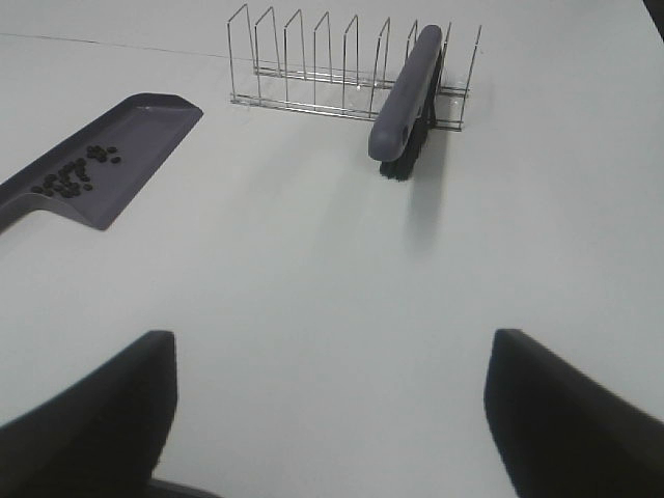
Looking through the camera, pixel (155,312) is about 435 millimeters away.
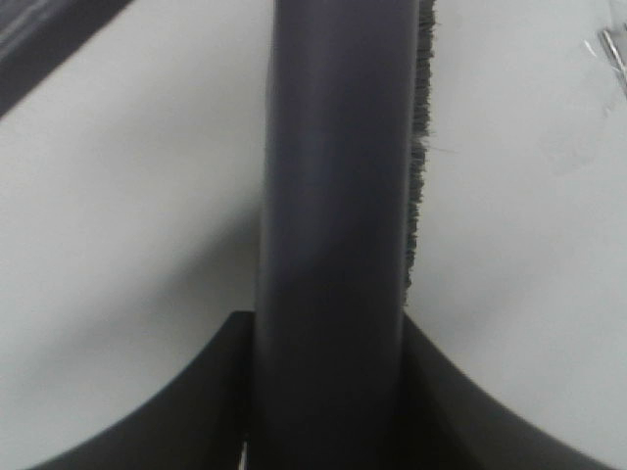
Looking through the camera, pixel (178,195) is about 150 millimeters away.
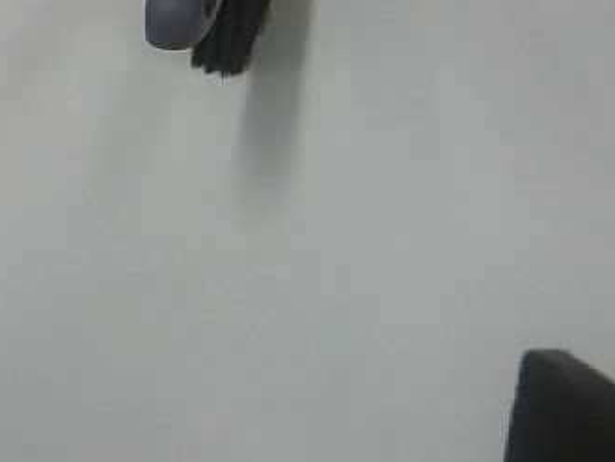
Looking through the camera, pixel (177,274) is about 449 millimeters away.
